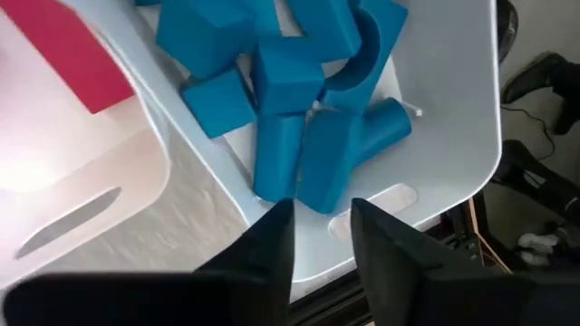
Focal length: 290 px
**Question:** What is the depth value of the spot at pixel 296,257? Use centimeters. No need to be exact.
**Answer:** 17 centimeters.

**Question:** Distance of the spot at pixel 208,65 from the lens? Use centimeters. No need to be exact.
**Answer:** 14 centimeters.

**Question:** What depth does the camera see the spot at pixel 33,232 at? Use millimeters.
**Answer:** 145 millimeters.

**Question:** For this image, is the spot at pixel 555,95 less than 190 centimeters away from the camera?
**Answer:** Yep.

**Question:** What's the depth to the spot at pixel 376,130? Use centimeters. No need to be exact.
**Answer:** 19 centimeters.

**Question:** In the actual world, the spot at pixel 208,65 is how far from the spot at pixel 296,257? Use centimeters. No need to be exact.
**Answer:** 11 centimeters.

